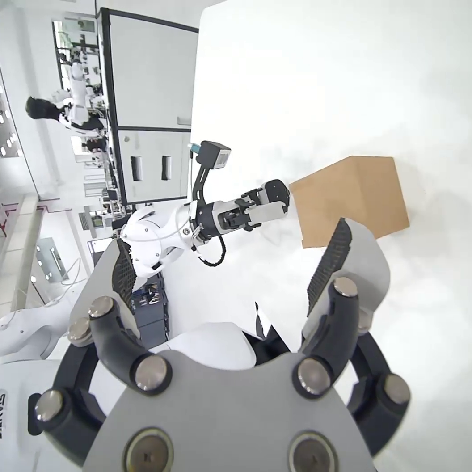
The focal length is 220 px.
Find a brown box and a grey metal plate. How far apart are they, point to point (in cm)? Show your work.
Brown box: at (360, 189), depth ≈ 19.8 cm
Grey metal plate: at (222, 420), depth ≈ 5.0 cm
Gap across the image ≈ 14.4 cm
Depth gap = 19.8 − 5.0 = 14.8 cm
Distance = √(gap across the image² + depth gap²) = √(14.4² + 14.8²) = 20.6 cm
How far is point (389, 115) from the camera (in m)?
0.227
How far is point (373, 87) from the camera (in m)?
0.235
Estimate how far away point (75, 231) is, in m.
5.670
